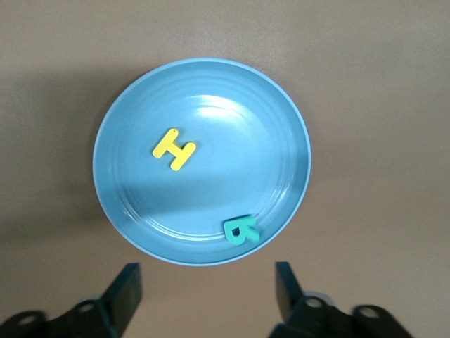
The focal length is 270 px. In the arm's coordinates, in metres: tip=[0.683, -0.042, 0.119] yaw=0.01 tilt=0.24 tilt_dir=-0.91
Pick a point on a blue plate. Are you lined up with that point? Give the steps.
Blue plate: pixel (247, 168)
Where the gripper would land: (197, 195)
Error right in the image ≈ 0.052 m
Error up in the image ≈ 0.024 m
Image right, in the arm's axes = (cos(yaw), sin(yaw)) = (cos(0.01), sin(0.01)) = (1.000, 0.010)
Image up, in the arm's axes = (-sin(yaw), cos(yaw)) = (-0.010, 1.000)
Move = error right · image right + error up · image up = 0.052 · (1.000, 0.010) + 0.024 · (-0.010, 1.000) = (0.052, 0.025) m
New position = tip + move = (0.683, -0.042) + (0.052, 0.025) = (0.735, -0.017) m
Length of the move = √(0.052² + 0.025²) = 0.058 m
Lined up (within 0.02 m)? 0.058 ≥ 0.02, so no
